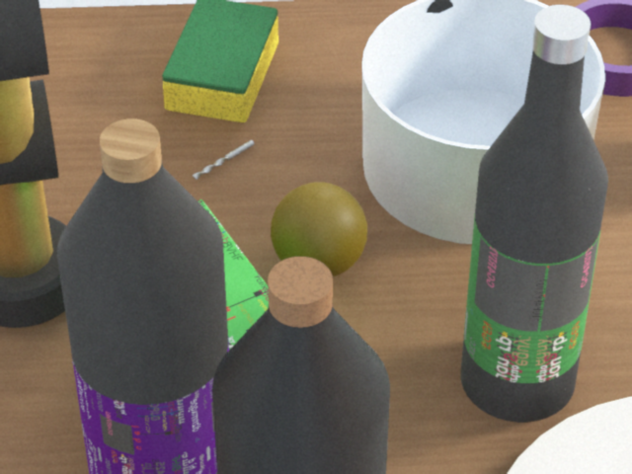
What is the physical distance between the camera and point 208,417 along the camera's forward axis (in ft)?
3.34

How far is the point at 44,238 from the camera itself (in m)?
1.21

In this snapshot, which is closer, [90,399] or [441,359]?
[90,399]

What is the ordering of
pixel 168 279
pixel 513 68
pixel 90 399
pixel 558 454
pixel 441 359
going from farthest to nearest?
pixel 513 68 > pixel 441 359 > pixel 558 454 > pixel 90 399 > pixel 168 279

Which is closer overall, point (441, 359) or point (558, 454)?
point (558, 454)

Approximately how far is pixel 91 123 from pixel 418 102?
0.816 feet

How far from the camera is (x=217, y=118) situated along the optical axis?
1.38 m

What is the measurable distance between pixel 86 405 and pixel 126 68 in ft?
1.52

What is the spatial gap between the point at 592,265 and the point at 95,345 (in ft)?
1.04

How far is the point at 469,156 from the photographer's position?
1.22 m

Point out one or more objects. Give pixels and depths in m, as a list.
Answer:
- pot [448,97]: 1.389 m
- bottle [144,312]: 0.933 m

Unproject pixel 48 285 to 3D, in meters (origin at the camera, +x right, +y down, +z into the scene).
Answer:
(-0.178, 0.033, 1.213)

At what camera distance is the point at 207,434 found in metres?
1.03

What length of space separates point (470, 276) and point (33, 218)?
0.951ft

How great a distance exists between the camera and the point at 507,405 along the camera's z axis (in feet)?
3.82

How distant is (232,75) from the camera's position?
1359mm

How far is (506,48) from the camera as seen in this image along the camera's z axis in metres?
1.36

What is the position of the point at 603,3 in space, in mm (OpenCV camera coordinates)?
(228, -185, 1437)
